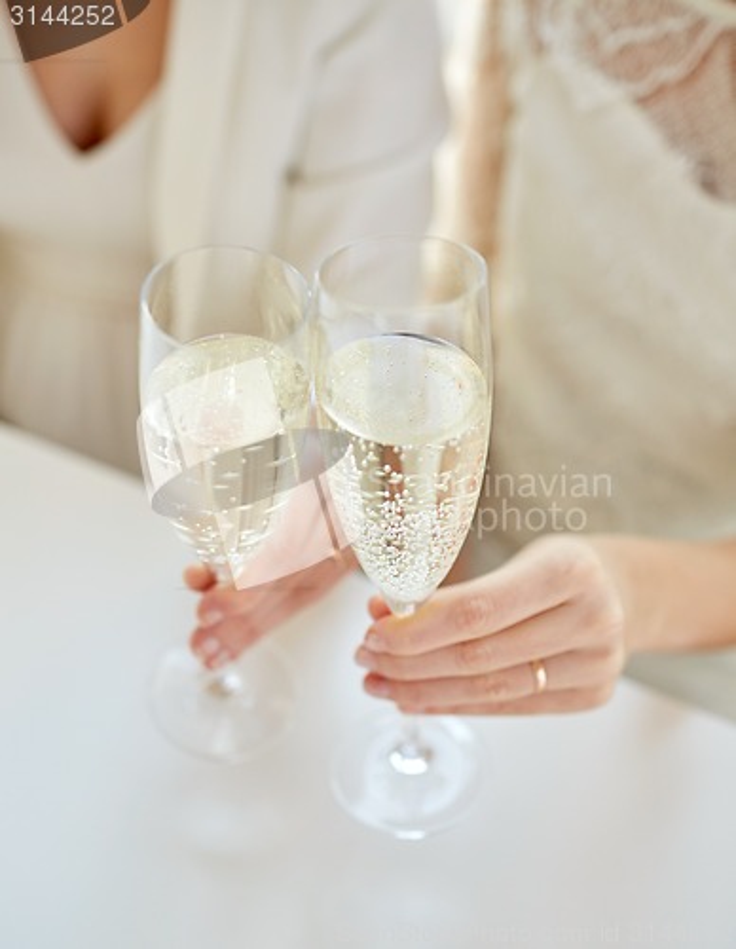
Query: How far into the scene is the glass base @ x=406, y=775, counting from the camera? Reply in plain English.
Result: The glass base @ x=406, y=775 appears at a camera distance of 75.7 centimeters.
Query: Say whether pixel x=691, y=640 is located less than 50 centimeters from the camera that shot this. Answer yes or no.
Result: No
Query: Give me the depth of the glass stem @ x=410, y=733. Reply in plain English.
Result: From the lens, the glass stem @ x=410, y=733 is about 76.7 centimeters away.
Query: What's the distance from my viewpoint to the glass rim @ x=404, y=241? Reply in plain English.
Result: In this image, the depth of the glass rim @ x=404, y=241 is roughly 64.2 centimeters.
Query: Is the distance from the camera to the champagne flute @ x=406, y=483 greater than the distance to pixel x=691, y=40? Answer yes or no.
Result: No
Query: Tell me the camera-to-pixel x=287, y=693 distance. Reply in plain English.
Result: Seen from the camera, pixel x=287, y=693 lies at a depth of 76.8 centimeters.
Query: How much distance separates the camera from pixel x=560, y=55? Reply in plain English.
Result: Along the camera's viewing axis, pixel x=560, y=55 is 93.4 centimeters out.
